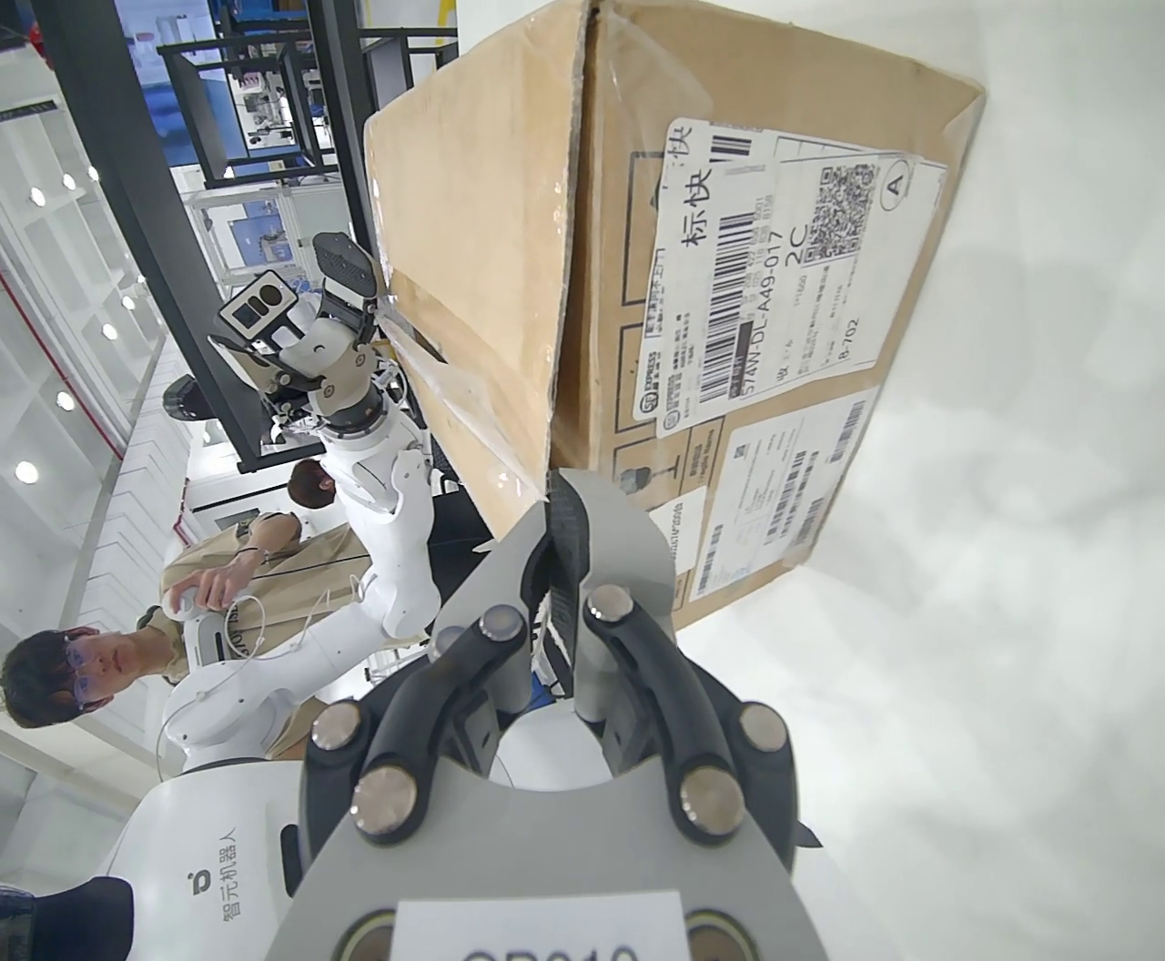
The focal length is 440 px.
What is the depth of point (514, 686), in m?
0.081
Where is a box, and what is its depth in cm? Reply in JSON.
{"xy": [473, 227], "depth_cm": 14.4}
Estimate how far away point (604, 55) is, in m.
0.079
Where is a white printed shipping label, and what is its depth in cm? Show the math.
Pixel: (782, 271)
Opposite edges: (776, 395), (809, 136)
Size in the image = sqrt((809 - 776)**2 + (395 - 136)**2) = 261 px
Actual size ~ 8.2 cm
Depth = focal length * actual size / size in the image = 440 * 8.2 / 261 = 13.8 cm
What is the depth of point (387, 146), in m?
0.222
